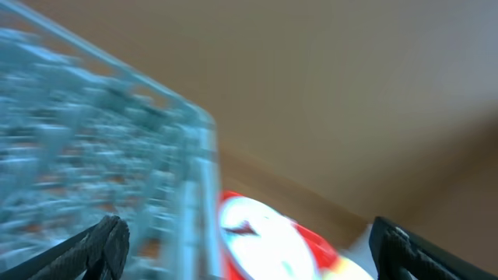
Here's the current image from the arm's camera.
**To get the rack at (94, 140) onto the plate at (264, 241), is the required image direction down or up?**
down

**With the plate at (264, 241) as the goal, is the required motion of the rack at (94, 140) to the left or to the right in the image?**
right

